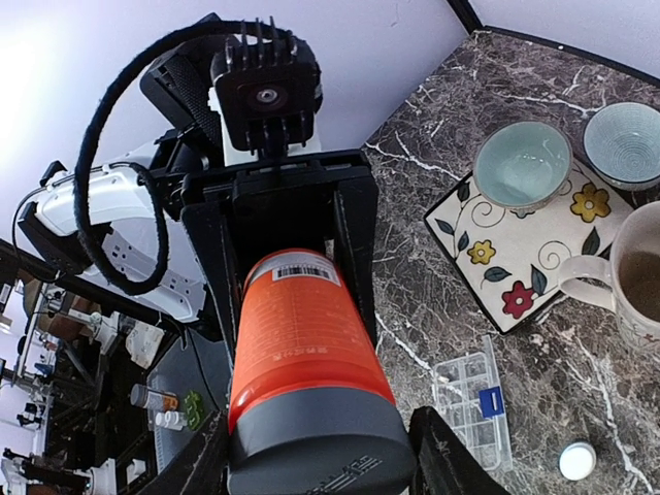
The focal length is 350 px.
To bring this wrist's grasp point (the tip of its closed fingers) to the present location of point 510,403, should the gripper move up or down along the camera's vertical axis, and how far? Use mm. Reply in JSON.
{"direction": "down", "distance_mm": 109}

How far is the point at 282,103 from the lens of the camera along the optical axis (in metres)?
0.123

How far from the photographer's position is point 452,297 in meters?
0.413

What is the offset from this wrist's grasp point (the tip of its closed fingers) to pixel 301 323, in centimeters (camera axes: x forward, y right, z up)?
(1.0, -0.6, 3.0)

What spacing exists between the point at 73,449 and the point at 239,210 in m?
3.769

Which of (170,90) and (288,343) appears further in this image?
(170,90)

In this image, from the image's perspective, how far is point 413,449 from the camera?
0.084m

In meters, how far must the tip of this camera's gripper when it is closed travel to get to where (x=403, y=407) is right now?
0.343

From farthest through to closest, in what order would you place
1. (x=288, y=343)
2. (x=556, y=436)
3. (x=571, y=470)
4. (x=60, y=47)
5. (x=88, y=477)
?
(x=88, y=477) → (x=60, y=47) → (x=556, y=436) → (x=571, y=470) → (x=288, y=343)

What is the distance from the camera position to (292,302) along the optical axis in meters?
0.115

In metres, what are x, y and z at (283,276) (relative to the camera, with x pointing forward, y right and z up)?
(0.132, -0.014, -0.011)

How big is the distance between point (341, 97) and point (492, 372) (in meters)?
0.551

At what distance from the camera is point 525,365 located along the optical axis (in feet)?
1.031

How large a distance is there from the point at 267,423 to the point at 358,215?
0.107 m

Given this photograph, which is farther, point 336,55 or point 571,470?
point 336,55

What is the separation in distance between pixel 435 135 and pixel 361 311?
0.483m

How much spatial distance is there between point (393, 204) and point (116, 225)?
553mm

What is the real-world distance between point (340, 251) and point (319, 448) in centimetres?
9.9

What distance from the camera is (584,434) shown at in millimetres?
238

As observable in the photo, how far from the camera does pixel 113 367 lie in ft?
9.069

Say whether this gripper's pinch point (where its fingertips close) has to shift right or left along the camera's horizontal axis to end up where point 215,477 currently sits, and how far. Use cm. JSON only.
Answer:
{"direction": "left", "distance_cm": 2.7}

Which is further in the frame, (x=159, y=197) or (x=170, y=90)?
(x=159, y=197)

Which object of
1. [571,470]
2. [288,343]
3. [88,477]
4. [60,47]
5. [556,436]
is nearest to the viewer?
[288,343]

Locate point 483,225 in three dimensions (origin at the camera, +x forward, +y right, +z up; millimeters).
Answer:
(412, 205, 29)

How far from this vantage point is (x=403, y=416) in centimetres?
38.4

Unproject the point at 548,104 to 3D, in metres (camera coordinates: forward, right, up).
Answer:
(0.410, 0.330, 0.208)

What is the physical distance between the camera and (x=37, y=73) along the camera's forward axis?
16.93 inches
